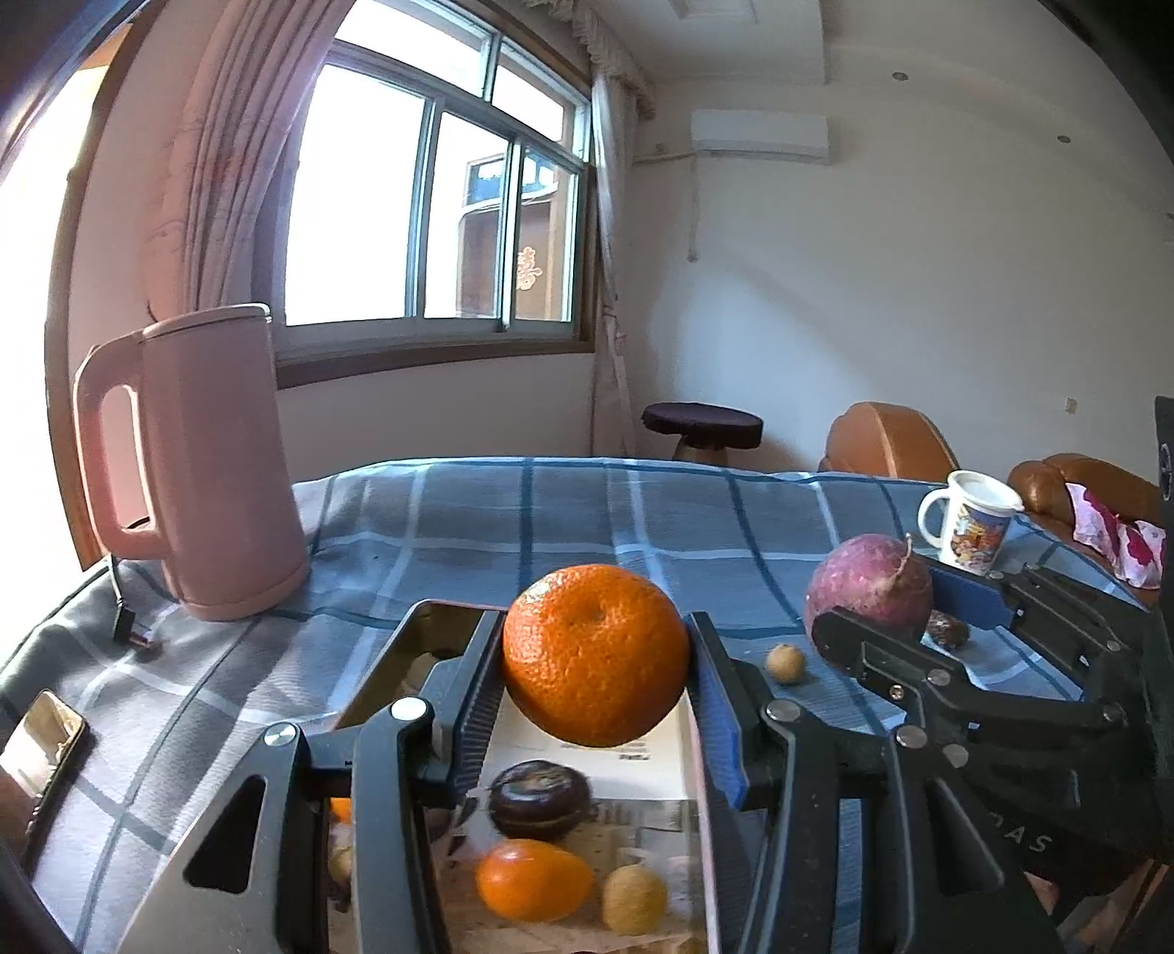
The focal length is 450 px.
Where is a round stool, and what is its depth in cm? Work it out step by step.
Position in the image: (706, 428)
Edge pixels: (644, 425), (760, 442)
Size in pixels = √((760 - 644)² + (442 - 425)²) = 117 px
Real size ≈ 57.9 cm
Depth = focal length × real size / size in pixels = 450 × 57.9 / 117 = 222.7 cm
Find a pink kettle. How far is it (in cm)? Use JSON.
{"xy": [226, 534], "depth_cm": 25.0}
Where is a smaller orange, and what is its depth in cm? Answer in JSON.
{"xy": [527, 879], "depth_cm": 11.0}
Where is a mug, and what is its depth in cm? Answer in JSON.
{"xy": [968, 511], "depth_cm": 35.2}
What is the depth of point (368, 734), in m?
0.07
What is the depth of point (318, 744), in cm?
6.7
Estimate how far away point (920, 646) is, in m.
0.10
